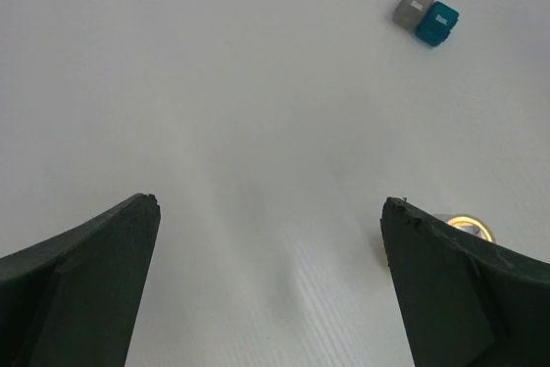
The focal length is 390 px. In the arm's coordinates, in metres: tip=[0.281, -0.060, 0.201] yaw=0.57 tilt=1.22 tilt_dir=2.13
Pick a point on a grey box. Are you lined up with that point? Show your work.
Grey box: pixel (415, 5)
Spot straight below the gripper: (264, 253)
Offset right in the picture ≈ 0.150 m
Offset up in the picture ≈ 0.238 m
Picture right, in the arm's axes = (cos(yaw), sin(yaw)) = (cos(0.57), sin(0.57)) = (0.842, 0.540)
Picture up, in the arm's axes = (-sin(yaw), cos(yaw)) = (-0.540, 0.842)
Move = offset right * picture right + offset up * picture up = 0.150 * (0.842, 0.540) + 0.238 * (-0.540, 0.842) = (-0.002, 0.281) m
Goal = tip + move = (0.281, -0.060) + (-0.002, 0.281) = (0.279, 0.221) m
Length of the move = sqrt((-0.002)^2 + 0.281^2) = 0.281 m
Lined up (within 0.02 m)? 0.281 >= 0.02, so no
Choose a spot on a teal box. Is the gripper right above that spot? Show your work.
Teal box: pixel (440, 18)
Spot straight below the gripper: (264, 253)
Offset right in the picture ≈ 0.174 m
Offset up in the picture ≈ 0.223 m
Picture right, in the arm's axes = (cos(yaw), sin(yaw)) = (cos(0.57), sin(0.57)) = (0.842, 0.540)
Picture up, in the arm's axes = (-sin(yaw), cos(yaw)) = (-0.540, 0.842)
Move = offset right * picture right + offset up * picture up = 0.174 * (0.842, 0.540) + 0.223 * (-0.540, 0.842) = (0.026, 0.282) m
Goal = tip + move = (0.281, -0.060) + (0.026, 0.282) = (0.307, 0.222) m
Length of the move = sqrt(0.026^2 + 0.282^2) = 0.283 m
Lined up (within 0.02 m)? 0.283 >= 0.02, so no
